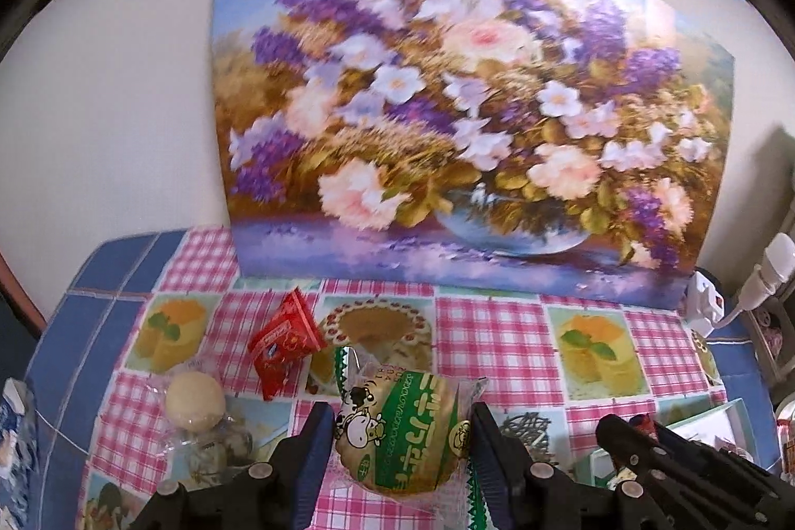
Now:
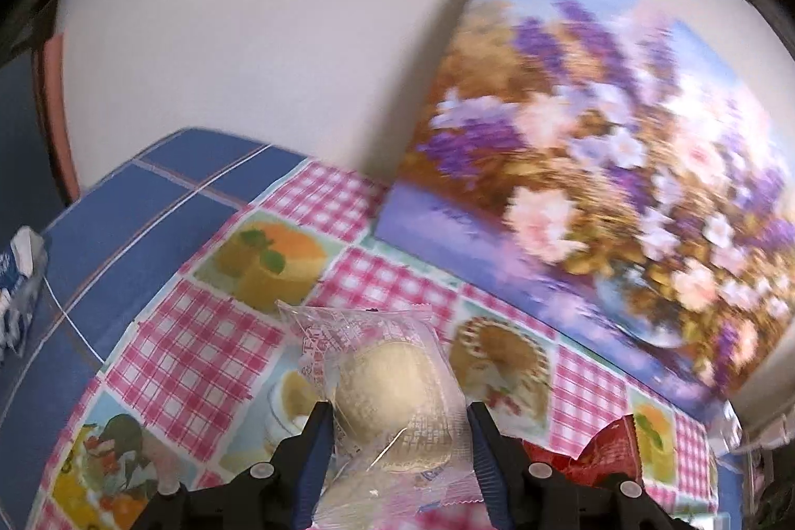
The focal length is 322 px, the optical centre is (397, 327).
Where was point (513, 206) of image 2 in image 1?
[322, 197]
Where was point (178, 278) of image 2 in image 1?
[116, 373]
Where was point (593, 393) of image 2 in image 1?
[493, 331]
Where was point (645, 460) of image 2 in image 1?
[589, 380]
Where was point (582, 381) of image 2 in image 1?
[474, 324]
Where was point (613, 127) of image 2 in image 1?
[375, 72]
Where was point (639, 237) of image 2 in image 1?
[460, 156]
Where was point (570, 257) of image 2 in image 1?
[399, 213]
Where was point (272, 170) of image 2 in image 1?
[163, 255]
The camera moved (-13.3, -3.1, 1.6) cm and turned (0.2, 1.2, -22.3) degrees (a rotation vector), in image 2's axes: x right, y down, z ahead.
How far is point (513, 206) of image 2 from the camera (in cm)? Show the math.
Match in image 1: (322, 197)
Lens distortion: too large to triangulate
Depth ≈ 27.2 cm
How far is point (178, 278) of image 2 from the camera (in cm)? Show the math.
Match in image 1: (116, 373)
Lens distortion: too large to triangulate
Depth ≈ 24.8 cm
